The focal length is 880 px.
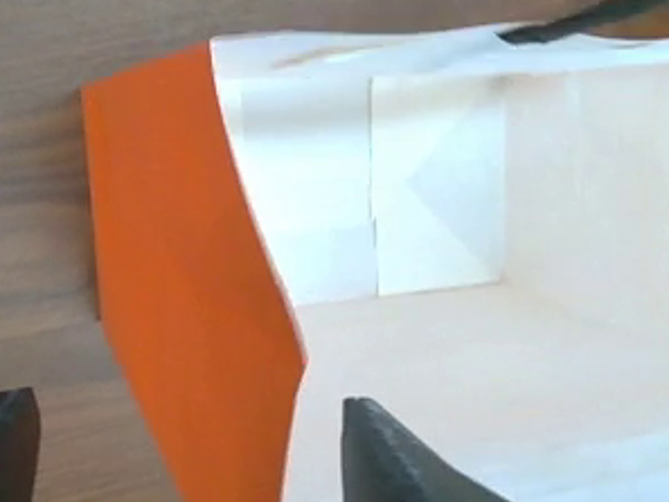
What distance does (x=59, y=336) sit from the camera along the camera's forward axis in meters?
0.401

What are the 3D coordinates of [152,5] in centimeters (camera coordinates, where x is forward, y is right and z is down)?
(38.4, -8.1, -10.9)

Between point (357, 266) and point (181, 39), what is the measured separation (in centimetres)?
13.9

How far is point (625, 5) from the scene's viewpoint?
459 millimetres

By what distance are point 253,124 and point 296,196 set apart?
4.1 centimetres

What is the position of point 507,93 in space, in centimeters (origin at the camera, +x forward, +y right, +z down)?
(43.9, 8.3, -7.6)

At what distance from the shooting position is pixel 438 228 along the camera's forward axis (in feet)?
1.473

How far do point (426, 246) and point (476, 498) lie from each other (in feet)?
1.153

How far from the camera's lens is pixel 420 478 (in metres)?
0.106

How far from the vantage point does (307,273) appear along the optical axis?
43.1 centimetres

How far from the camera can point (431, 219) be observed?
0.447 meters

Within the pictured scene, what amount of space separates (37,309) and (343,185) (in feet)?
0.514

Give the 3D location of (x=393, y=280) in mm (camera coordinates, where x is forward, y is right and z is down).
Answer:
(447, 28, 15)

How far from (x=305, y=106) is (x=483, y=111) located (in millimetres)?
92

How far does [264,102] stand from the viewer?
40.1 cm

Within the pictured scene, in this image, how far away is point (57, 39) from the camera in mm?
372

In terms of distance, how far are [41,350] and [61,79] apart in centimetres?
12.5

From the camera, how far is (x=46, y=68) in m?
0.373
